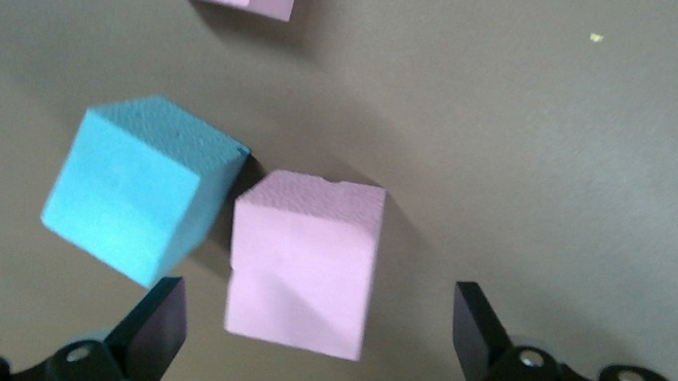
Input: Right or left: which way would the light blue block seen at (147,175) need to move to be horizontally centred in the frame?
Output: right
Input: Which vertical direction, in this photo, should the gripper move to close the distance between itself and the light blue block seen at (147,175)?
Output: up
